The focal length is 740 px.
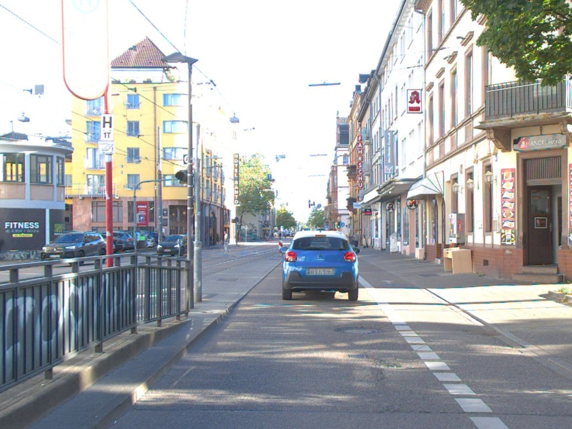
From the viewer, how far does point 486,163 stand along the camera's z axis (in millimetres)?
22938

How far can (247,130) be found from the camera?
31913 mm

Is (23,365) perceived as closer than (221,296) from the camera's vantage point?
Yes

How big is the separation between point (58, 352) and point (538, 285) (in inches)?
607

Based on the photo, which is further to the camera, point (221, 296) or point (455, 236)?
point (455, 236)

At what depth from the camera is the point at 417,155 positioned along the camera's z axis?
38274mm

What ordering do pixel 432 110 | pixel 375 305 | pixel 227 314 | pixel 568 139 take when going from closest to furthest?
1. pixel 227 314
2. pixel 375 305
3. pixel 568 139
4. pixel 432 110

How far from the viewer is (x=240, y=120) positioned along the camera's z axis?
26.1m

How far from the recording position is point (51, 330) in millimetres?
6278

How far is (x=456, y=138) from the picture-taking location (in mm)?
27792

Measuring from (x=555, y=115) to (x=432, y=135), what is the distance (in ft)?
50.8

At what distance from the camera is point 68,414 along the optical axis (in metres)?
5.84

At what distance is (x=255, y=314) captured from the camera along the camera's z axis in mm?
14085

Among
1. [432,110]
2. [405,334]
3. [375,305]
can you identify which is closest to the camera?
[405,334]

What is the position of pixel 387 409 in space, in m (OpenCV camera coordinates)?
(0.90, 1.65, 6.53)

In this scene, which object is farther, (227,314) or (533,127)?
(533,127)

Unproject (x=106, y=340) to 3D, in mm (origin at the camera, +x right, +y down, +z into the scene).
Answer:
(-1876, 1262, 7920)

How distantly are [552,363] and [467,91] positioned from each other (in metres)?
18.3

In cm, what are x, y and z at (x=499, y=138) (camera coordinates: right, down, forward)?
(598, -203, 2054)

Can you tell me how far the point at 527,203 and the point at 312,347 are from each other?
12734mm

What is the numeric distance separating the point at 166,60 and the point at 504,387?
9332mm

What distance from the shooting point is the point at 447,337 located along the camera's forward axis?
11093mm

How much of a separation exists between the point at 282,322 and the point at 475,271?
43.0ft
